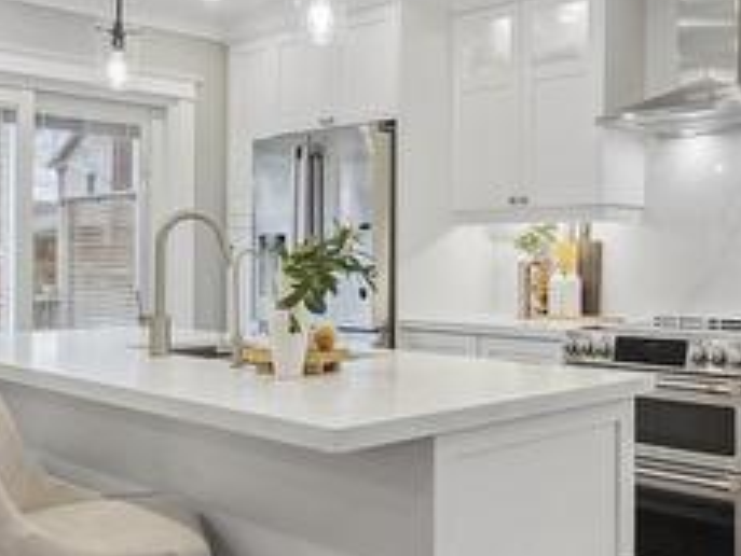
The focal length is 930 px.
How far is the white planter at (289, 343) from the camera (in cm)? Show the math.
Endpoints: (287, 309), (287, 379)
Physical span ≈ 15.9 cm
Apparent span = 379 - 309 = 70 px
Distance = focal length · physical span / apparent span = 930 · 15.9 / 70 = 211.2 cm
